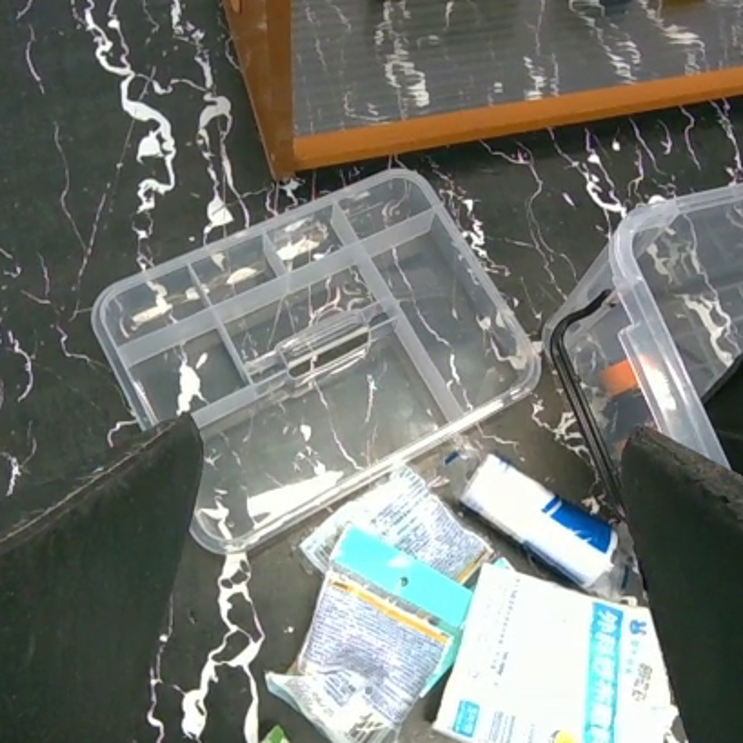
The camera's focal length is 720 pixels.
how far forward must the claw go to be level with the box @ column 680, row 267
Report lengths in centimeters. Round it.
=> 22 cm
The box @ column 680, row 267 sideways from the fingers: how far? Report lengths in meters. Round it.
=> 0.15 m to the right
